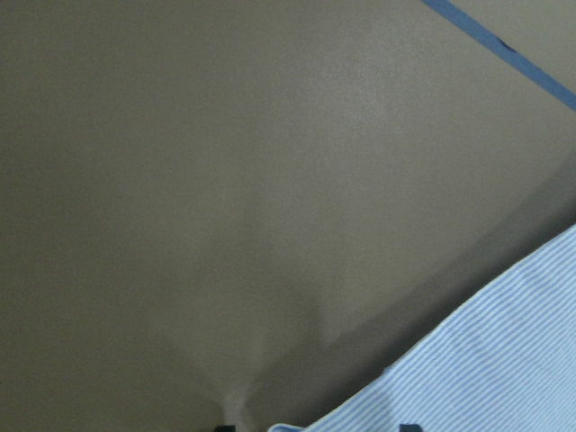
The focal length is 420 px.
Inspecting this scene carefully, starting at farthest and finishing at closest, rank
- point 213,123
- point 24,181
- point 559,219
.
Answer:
point 559,219
point 213,123
point 24,181

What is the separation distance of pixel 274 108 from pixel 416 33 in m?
0.09

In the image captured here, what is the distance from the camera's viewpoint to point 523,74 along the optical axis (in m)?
0.22

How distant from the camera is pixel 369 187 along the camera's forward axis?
0.18m

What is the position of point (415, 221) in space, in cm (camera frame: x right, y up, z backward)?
(5.8, -0.2, -19.0)

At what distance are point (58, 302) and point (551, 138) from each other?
249 millimetres

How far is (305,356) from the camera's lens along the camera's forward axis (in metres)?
0.17

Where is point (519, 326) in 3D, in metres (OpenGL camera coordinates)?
(0.113, -0.053, -0.205)

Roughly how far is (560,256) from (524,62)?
0.10 m

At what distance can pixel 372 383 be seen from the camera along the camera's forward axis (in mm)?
173

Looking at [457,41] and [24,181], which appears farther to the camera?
[457,41]

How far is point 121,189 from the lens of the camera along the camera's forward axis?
14.4 centimetres

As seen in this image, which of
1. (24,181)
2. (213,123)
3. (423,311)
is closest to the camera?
(24,181)

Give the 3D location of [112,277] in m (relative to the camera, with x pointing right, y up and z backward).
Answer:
(-0.060, -0.020, -0.143)

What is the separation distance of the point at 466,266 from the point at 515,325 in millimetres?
38

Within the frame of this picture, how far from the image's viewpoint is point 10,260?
0.13 metres

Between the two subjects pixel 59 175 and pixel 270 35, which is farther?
pixel 270 35

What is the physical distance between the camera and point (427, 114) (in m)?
0.20

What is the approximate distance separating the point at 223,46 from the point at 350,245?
0.310 ft

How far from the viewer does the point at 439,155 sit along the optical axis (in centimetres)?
19.7

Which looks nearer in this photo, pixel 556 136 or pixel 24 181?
pixel 24 181

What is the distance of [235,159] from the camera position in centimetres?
15.8

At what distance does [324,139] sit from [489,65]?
0.11 metres
